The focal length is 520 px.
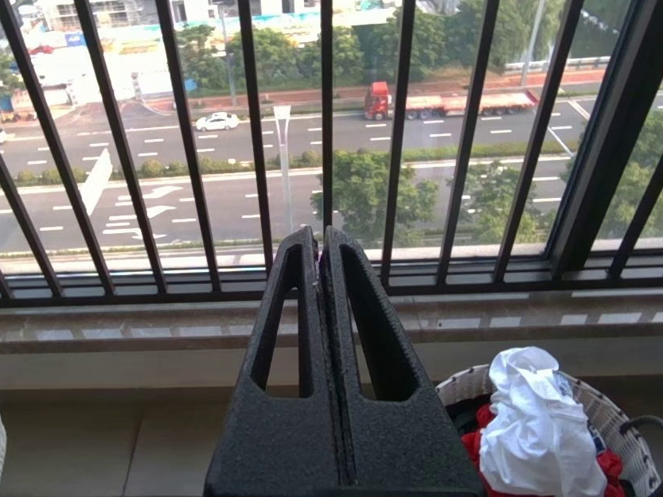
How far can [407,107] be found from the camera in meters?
0.968

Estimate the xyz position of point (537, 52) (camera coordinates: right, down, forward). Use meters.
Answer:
(0.339, -0.327, 0.917)

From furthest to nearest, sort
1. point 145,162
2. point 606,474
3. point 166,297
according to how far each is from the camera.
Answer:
point 166,297 → point 145,162 → point 606,474

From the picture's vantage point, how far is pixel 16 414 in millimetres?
1288

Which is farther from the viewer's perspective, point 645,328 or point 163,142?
point 645,328

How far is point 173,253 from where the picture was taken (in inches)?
46.56

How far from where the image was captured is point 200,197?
3.400 ft

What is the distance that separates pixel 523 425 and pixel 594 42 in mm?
640

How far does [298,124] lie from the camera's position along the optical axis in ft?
3.206

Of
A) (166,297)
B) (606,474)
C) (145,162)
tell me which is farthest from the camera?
(166,297)

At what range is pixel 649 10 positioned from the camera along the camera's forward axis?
88.8cm

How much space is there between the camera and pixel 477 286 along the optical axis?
1.218 m

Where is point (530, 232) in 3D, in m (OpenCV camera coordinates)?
(0.438, -0.034, 1.215)

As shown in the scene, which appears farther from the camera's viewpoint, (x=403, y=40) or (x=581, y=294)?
(x=581, y=294)

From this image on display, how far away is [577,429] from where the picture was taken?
2.583 ft

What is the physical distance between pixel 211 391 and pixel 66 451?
39.3cm

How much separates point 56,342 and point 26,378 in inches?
8.52

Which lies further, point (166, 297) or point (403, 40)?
point (166, 297)

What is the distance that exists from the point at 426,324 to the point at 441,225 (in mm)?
224

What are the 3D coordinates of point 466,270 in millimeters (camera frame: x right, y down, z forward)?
(302, 52, 1228)

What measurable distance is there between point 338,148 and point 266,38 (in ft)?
0.812

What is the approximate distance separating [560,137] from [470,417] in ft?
1.830

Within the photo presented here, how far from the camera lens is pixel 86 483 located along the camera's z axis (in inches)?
46.08
